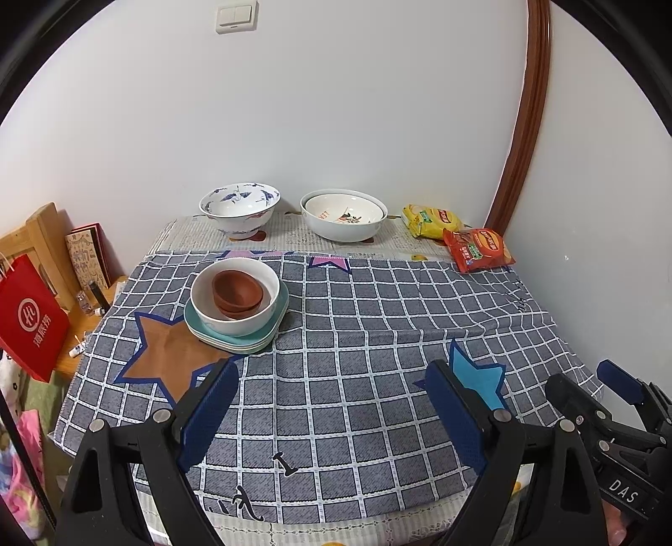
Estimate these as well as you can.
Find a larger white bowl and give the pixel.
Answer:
343,214
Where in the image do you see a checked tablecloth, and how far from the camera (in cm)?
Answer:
357,336, 35 cm
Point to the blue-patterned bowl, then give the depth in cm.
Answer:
240,206, 58 cm
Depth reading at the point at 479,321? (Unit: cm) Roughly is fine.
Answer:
about 41 cm
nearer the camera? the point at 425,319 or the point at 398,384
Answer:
the point at 398,384
